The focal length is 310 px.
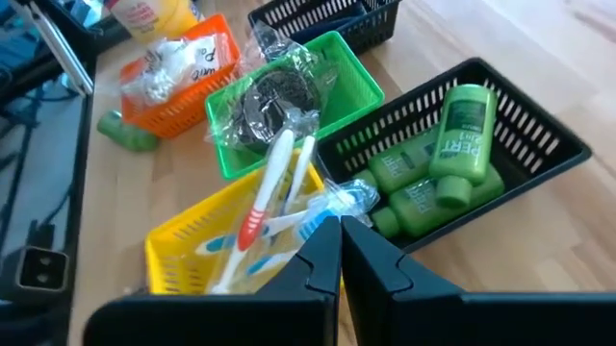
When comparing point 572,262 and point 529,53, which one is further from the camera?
point 529,53

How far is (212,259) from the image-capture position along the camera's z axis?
26.8cm

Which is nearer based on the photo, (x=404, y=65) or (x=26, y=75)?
(x=404, y=65)

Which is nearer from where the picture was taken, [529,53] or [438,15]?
[529,53]

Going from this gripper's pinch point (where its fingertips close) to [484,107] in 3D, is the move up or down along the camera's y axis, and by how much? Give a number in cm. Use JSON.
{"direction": "up", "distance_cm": 6.7}

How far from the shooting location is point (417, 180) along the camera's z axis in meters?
0.25

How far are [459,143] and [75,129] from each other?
0.54 m

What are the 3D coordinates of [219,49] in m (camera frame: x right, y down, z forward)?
(-0.112, -0.146, 0.368)

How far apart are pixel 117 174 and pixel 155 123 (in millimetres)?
96

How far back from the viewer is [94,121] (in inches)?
18.39

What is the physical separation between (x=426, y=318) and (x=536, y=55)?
0.35 meters

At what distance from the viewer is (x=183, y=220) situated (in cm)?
26.2

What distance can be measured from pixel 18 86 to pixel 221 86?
49.0 cm

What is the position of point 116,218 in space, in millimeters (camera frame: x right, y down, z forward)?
(-231, 55, 360)

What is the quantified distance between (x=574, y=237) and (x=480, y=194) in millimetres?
72

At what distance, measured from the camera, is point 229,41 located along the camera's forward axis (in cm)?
37.7

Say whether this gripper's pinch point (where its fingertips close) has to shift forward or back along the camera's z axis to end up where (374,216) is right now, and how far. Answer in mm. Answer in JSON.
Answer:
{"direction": "forward", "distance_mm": 138}

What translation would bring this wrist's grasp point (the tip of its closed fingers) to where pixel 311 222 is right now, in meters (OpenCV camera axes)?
(-0.012, 0.012, 0.081)

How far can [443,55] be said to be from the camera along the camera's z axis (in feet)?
1.08

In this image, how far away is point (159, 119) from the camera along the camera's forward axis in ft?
1.18

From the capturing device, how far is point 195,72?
0.34 meters

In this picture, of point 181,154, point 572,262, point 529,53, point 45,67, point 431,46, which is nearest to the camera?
point 572,262

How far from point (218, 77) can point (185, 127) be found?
85mm

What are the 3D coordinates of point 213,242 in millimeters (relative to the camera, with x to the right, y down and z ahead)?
(-86, 60, 264)

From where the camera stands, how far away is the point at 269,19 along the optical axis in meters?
0.39

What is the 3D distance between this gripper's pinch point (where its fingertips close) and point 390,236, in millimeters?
142

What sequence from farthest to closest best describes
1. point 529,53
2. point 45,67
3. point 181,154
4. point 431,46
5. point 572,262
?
1. point 45,67
2. point 181,154
3. point 431,46
4. point 529,53
5. point 572,262
